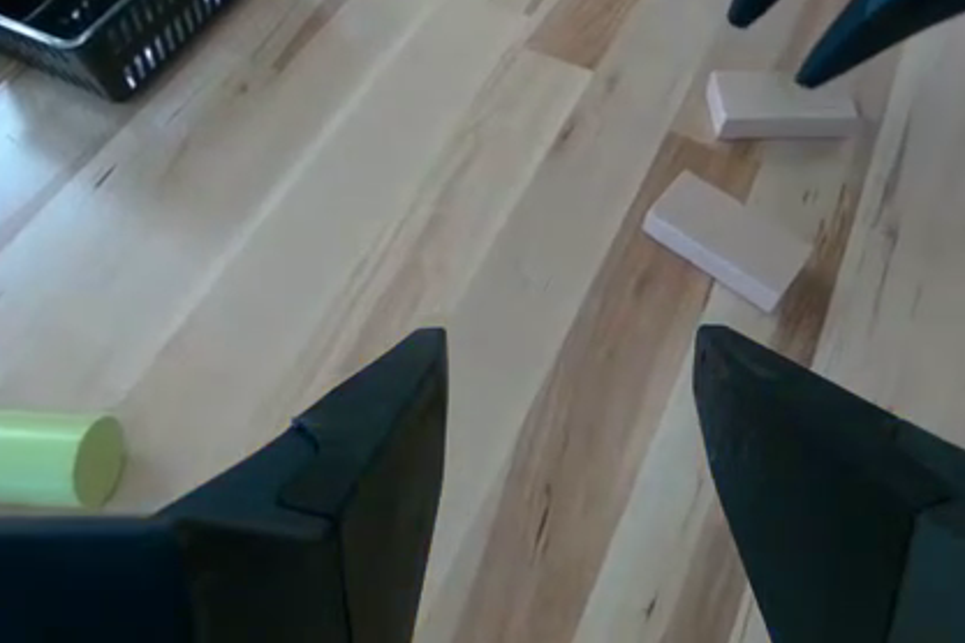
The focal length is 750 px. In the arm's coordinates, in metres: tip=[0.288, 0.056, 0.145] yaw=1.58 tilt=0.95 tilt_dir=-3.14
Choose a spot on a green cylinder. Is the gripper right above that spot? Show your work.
Green cylinder: pixel (5, 456)
Where the gripper would land: (539, 575)
Gap right in the image ≈ -0.171 m
Gap up in the image ≈ 0.030 m
Image right, in the arm's axes = (cos(yaw), sin(yaw)) = (cos(1.58), sin(1.58)) = (-0.009, 1.000)
Image up, in the arm's axes = (-sin(yaw), cos(yaw)) = (-1.000, -0.009)
Move = gap right · image right + gap up · image up = -0.171 · (-0.009, 1.000) + 0.030 · (-1.000, -0.009) = (-0.028, -0.171) m
New position = tip + move = (0.288, 0.056) + (-0.028, -0.171) = (0.260, -0.115) m
Distance to move = √((-0.028)² + (-0.171)²) = 0.173 m
Lined up (within 0.02 m)? 0.173 ≥ 0.02, so no
